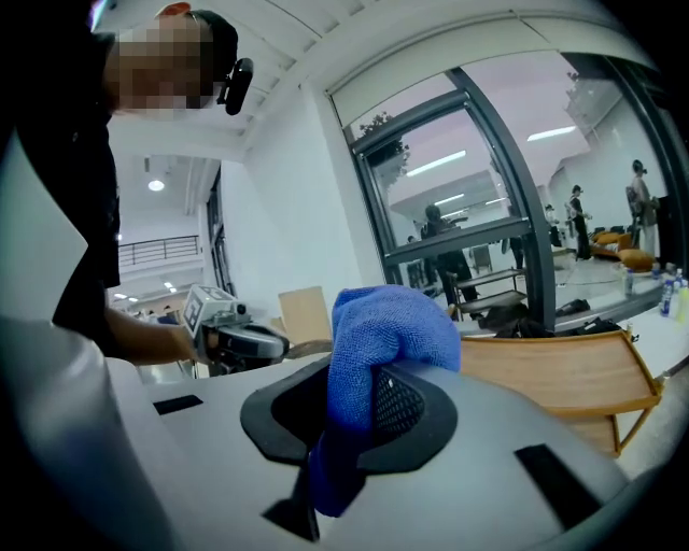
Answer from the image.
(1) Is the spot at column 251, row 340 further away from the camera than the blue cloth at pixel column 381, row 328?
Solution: yes
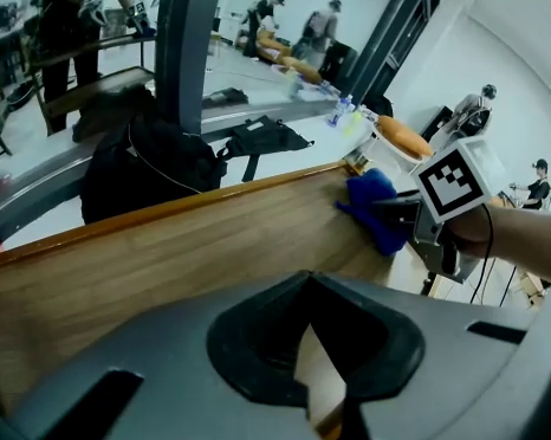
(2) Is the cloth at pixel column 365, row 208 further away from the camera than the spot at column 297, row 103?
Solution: no
